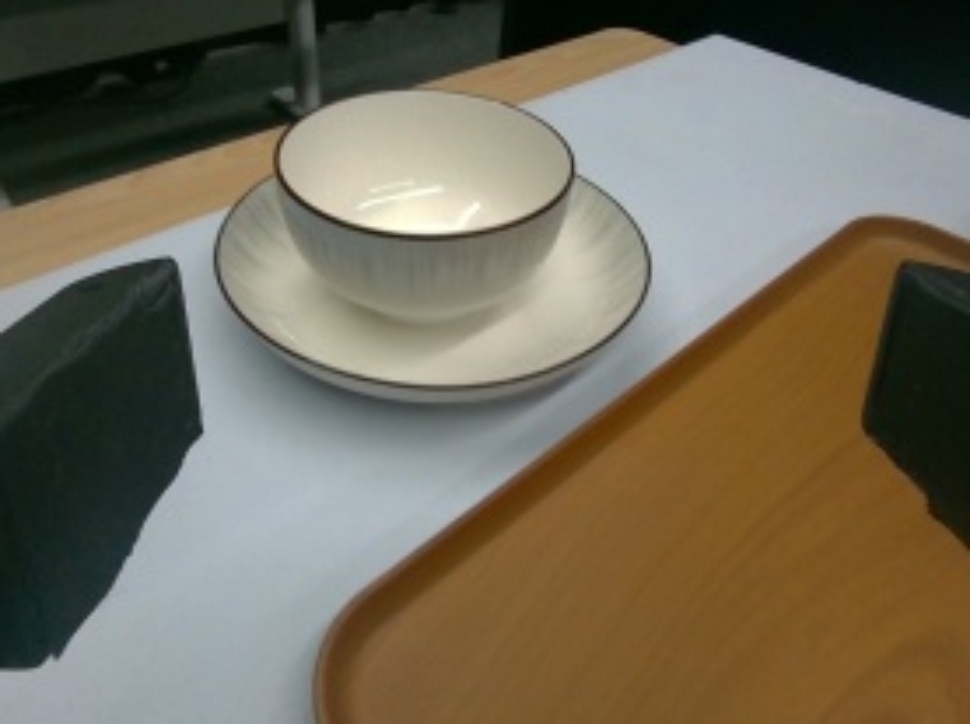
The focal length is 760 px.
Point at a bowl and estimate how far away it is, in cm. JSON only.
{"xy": [425, 173], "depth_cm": 35.5}
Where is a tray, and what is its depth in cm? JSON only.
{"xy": [705, 589], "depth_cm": 23.3}
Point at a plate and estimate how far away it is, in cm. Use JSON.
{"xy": [488, 355], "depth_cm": 30.6}
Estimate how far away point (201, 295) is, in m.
0.332
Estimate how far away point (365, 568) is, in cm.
23.4
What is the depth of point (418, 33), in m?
2.335
